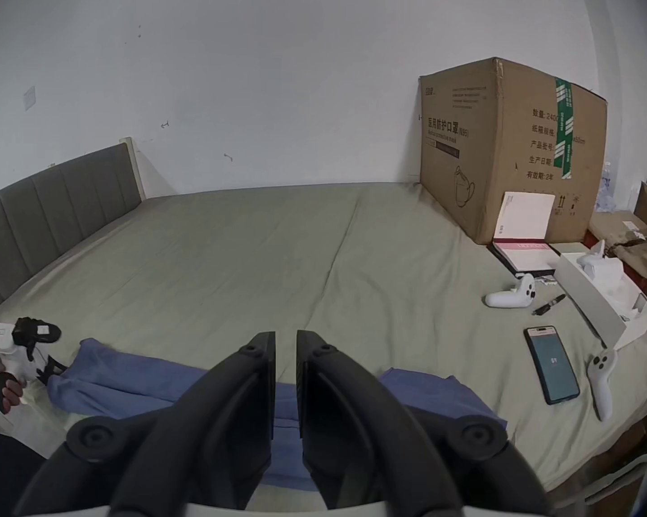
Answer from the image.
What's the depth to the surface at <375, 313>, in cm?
46.0

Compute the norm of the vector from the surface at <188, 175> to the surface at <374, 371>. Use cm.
126.0

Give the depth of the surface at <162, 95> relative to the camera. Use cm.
91.5

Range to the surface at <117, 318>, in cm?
41.7

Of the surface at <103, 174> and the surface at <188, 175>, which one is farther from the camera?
surface at <188, 175>

